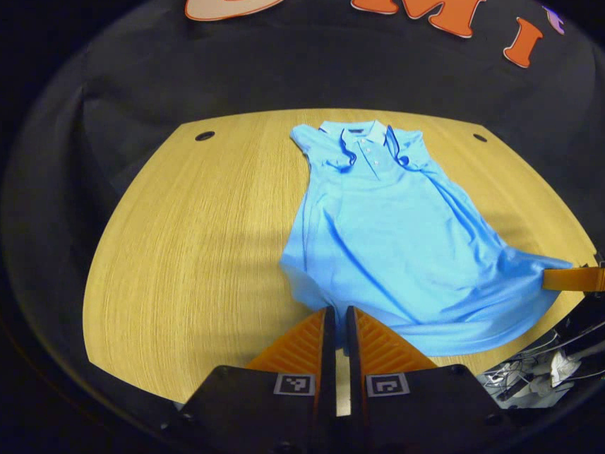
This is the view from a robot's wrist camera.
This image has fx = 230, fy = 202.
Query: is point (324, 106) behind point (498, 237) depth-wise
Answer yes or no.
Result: yes
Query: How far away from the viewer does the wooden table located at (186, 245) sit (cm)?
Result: 31.5 centimeters
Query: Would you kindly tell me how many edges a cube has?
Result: Twelve edges
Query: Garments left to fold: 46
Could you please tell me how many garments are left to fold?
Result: 46 garments
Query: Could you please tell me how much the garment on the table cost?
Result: I'm sorry, but the photo can't show what the garment cost.
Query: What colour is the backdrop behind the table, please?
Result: The backdrop is black.
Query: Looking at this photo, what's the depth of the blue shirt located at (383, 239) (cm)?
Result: 29.4 centimeters
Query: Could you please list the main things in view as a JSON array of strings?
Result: ["shirt", "table", "gripper fingers", "square printed markers", "dark backdrop", "cut-out letters", "cables"]
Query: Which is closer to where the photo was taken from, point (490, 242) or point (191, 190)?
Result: point (490, 242)
